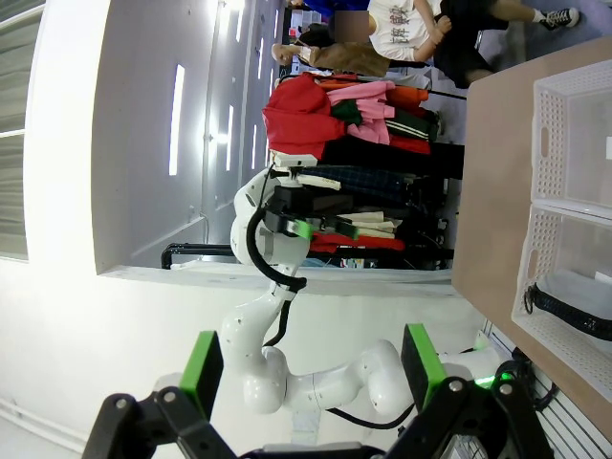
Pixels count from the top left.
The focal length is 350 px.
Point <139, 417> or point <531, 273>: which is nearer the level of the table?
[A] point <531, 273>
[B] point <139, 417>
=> A
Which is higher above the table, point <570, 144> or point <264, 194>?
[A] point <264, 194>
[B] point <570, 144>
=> A
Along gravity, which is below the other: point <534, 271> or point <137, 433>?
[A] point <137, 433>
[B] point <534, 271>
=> B
